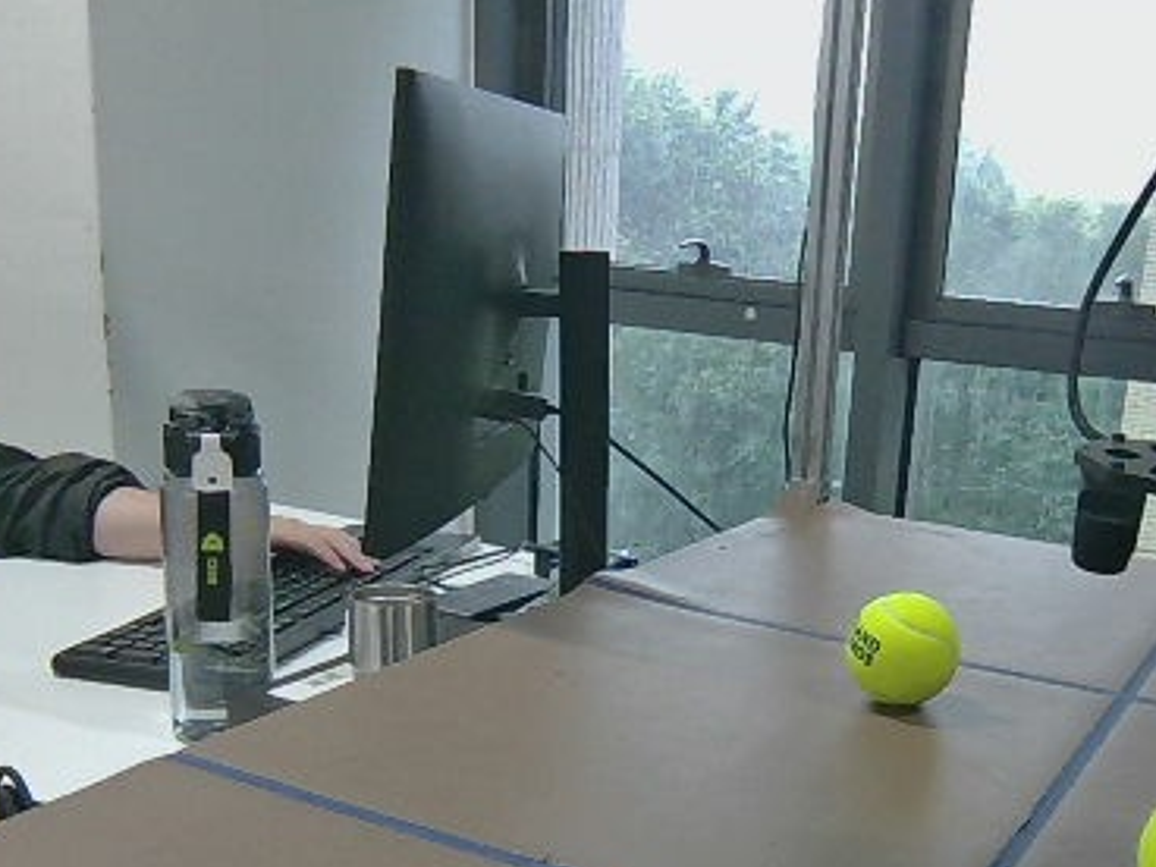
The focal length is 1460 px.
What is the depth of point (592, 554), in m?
1.264
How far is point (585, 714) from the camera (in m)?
0.830
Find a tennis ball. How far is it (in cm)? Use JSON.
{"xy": [903, 654], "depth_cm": 85.2}
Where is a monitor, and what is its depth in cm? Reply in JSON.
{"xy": [479, 155], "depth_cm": 107.4}
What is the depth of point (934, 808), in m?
0.736
